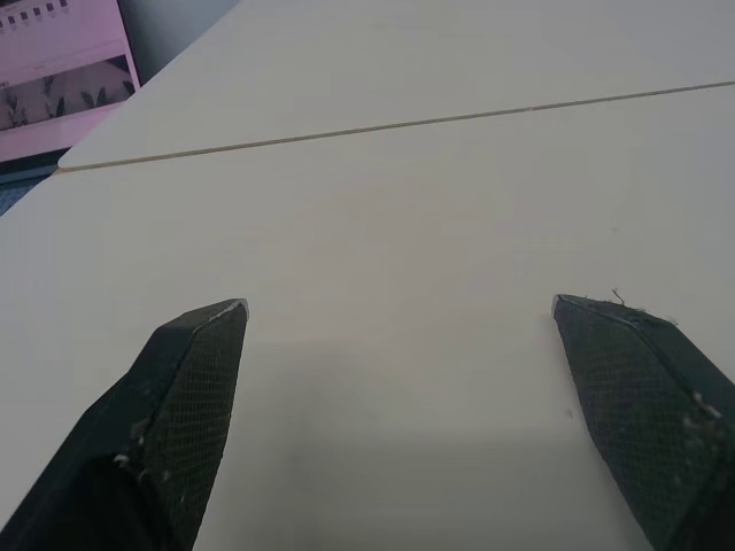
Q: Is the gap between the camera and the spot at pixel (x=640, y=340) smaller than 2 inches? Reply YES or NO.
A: NO
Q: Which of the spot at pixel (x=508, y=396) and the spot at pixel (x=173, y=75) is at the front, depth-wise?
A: The spot at pixel (x=508, y=396) is closest.
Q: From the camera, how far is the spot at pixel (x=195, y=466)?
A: Its depth is about 2.7 inches.
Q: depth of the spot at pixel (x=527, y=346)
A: 4.1 inches.
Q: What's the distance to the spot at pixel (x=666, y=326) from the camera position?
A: Maybe 2.9 inches.
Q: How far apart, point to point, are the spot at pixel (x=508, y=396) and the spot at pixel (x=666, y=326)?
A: Somewhere around 1.3 inches.
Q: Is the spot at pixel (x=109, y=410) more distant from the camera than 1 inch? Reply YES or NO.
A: YES
